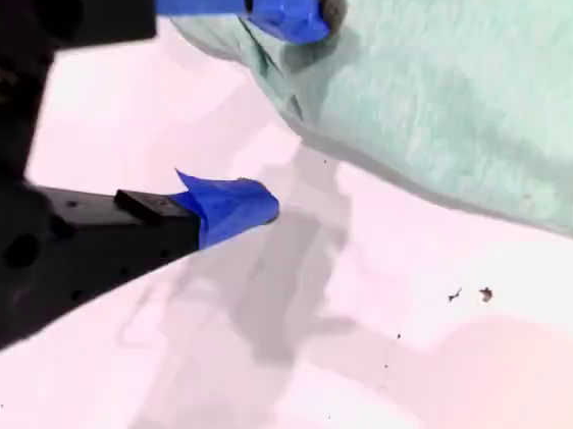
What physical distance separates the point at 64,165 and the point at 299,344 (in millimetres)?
160

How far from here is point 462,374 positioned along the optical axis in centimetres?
11.9

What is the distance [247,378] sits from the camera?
15.7cm

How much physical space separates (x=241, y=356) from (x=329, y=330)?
3.8cm

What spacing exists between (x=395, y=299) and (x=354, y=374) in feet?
0.096

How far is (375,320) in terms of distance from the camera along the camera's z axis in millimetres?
135

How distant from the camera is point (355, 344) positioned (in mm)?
137

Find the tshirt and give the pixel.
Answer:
(454, 94)

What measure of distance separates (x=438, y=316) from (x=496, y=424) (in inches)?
1.25

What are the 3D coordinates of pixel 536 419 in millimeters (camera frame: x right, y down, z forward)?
(63, 56, 109)

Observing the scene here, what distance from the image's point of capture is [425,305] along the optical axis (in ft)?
0.417

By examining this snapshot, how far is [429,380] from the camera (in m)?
0.124

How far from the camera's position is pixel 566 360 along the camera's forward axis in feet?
0.351

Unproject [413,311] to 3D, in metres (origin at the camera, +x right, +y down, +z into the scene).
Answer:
(0.038, 0.032, 0.129)

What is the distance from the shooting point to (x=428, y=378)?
0.124 m
